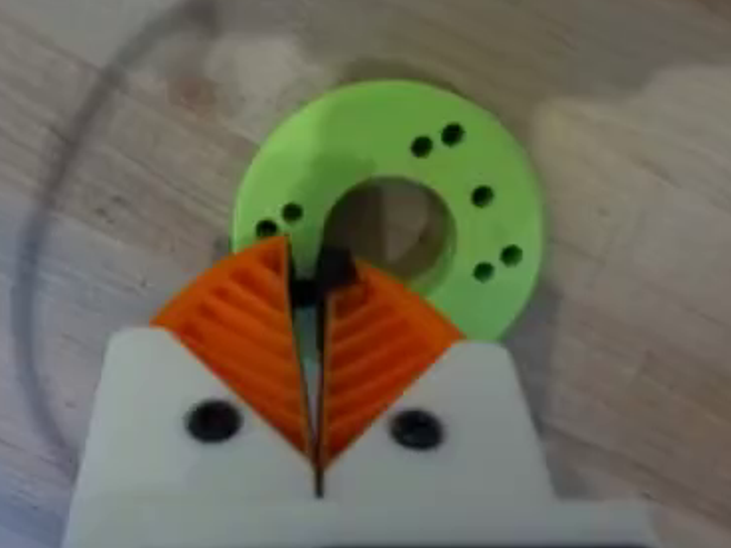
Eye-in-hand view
The spot at pixel (676, 181) is it farther from camera than the spot at pixel (193, 445)? Reply YES or NO. YES
please estimate depth for the spot at pixel (694, 78)
I need it in cm. Roughly is fine. Leave out the unit. 21
Distance of the spot at pixel (720, 527) relative to the spot at pixel (676, 181) (cm)? Roughly is fine. Leave out the unit. 12
